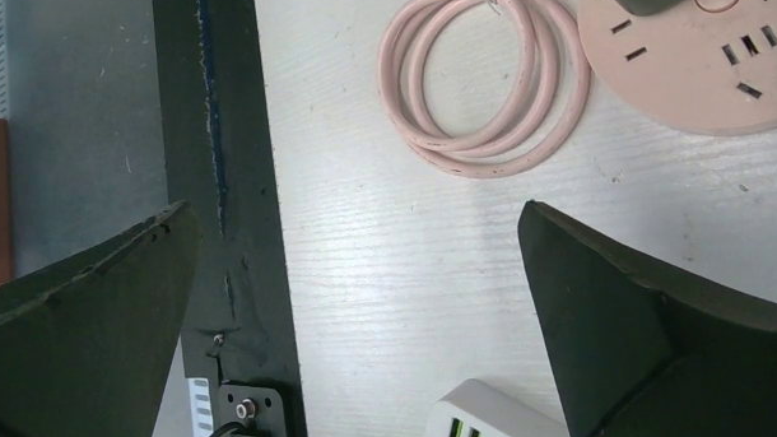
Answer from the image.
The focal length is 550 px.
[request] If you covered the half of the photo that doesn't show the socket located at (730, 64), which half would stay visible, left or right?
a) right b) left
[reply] a) right
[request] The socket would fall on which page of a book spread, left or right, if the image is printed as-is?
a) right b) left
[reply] a) right
